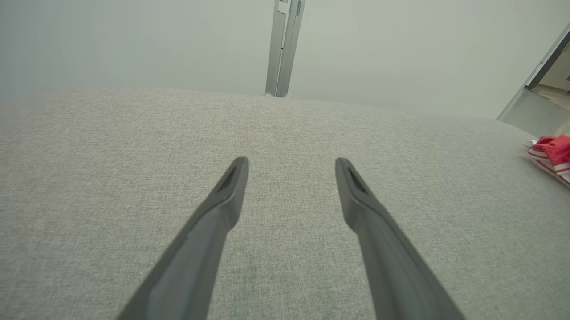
**Tell me how far into the scene the spot at <517, 250> sits, measured from the camera. Tell me briefly.**
Somewhere near 19.7 cm.

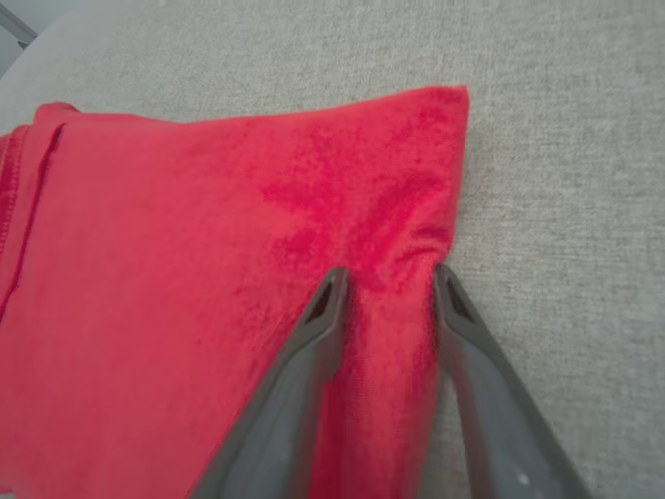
**Tell me how far into the scene the spot at <517, 57> sits, measured from the camera. Tell me briefly.**
Somewhere near 11.4 cm.

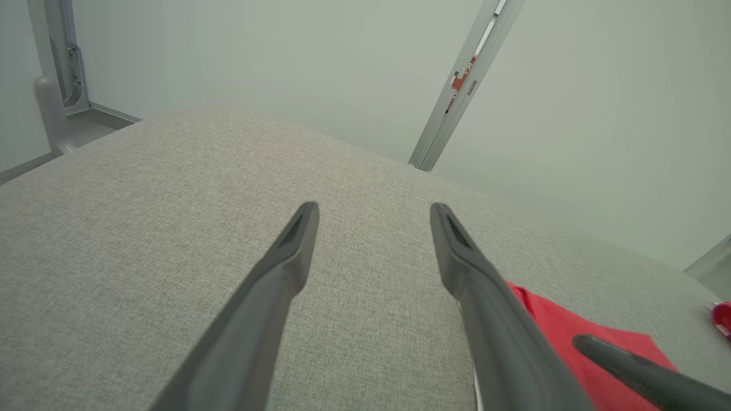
**Tell me how far into the scene the spot at <274, 24> sits, measured from the camera. Tell me briefly.**
Somewhere near 63.4 cm.

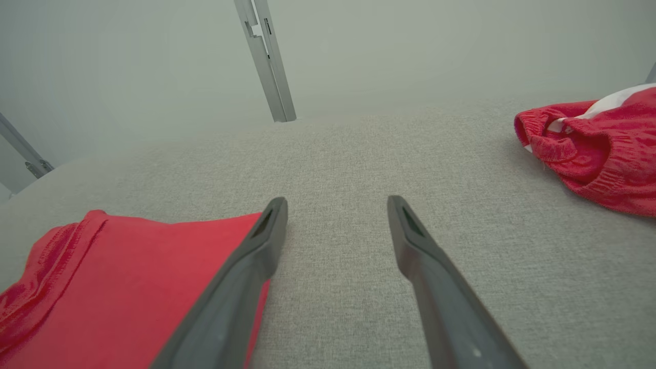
**Tell me how far into the scene the spot at <203, 17> sits, measured from the camera. Tell me briefly.**
Somewhere near 60.8 cm.

